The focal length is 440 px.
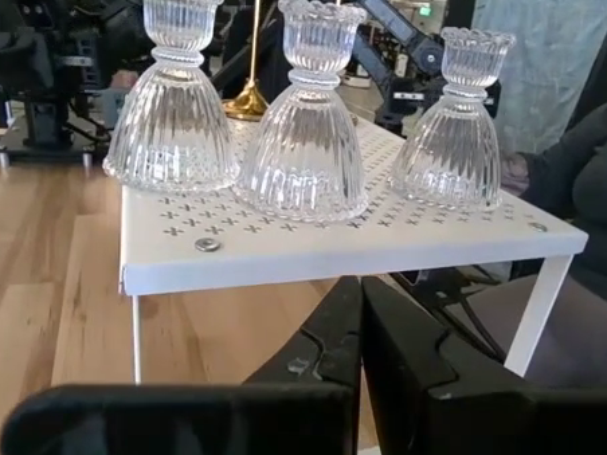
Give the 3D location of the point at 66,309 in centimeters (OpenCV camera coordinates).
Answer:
(-19.4, 6.7, 36.4)

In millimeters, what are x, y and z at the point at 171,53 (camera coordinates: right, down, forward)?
(-64, -84, 213)

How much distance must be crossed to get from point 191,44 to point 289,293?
0.838ft

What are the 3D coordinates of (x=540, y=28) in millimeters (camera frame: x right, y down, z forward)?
(1079, -905, 1917)

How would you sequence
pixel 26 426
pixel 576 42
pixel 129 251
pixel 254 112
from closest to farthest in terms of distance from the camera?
pixel 26 426 → pixel 129 251 → pixel 254 112 → pixel 576 42

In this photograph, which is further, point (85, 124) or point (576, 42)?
point (576, 42)

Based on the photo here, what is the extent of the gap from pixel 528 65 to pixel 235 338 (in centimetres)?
217.3

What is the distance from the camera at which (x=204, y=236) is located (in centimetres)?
17.5

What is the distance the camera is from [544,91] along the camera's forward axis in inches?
76.93

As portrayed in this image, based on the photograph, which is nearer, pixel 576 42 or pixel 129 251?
pixel 129 251

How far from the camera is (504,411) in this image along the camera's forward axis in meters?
0.037

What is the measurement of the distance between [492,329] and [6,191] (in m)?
0.584

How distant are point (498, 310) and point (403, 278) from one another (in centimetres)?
9.9

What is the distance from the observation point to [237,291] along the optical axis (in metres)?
0.409

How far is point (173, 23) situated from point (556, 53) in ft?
7.072

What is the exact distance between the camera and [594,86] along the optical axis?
1.694 meters

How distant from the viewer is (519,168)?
2.067ft

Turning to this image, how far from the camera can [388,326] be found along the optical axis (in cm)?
7.7

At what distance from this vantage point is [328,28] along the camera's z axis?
0.623 ft

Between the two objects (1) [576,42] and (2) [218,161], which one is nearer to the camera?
(2) [218,161]

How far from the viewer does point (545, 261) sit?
0.240m

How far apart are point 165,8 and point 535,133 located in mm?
2211

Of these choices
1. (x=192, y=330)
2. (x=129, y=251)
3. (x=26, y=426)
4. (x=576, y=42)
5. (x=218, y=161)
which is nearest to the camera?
(x=26, y=426)
